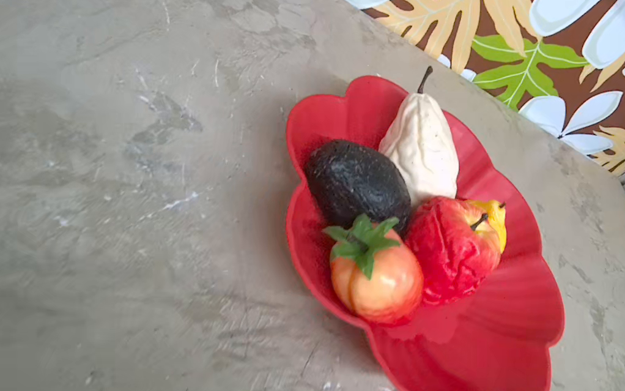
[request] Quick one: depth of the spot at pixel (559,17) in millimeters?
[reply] roughly 522mm
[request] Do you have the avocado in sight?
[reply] yes
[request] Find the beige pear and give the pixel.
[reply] (421,145)
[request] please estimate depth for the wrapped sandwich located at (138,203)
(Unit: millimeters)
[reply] not found
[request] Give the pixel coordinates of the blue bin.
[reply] not in frame
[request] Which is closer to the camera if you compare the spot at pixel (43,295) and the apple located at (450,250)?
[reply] the spot at pixel (43,295)
